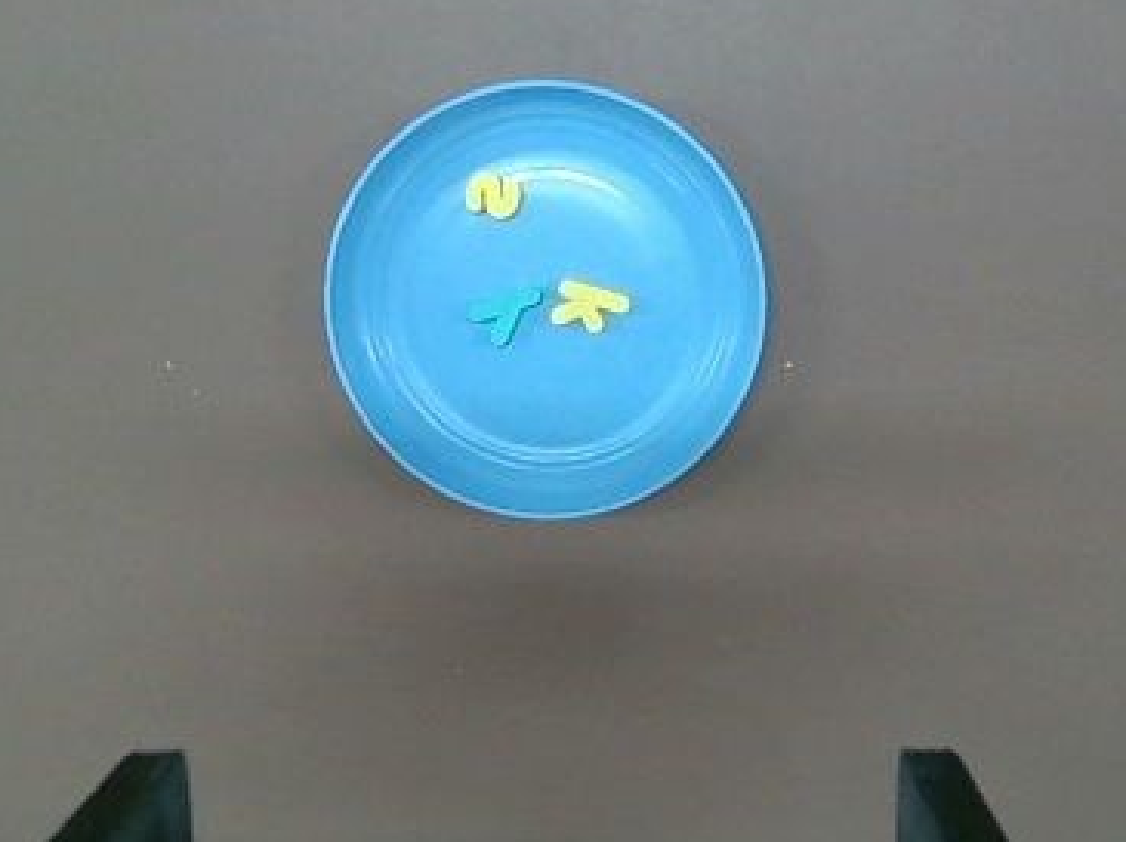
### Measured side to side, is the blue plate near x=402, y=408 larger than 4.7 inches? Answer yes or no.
yes

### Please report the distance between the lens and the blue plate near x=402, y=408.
55.3 centimeters

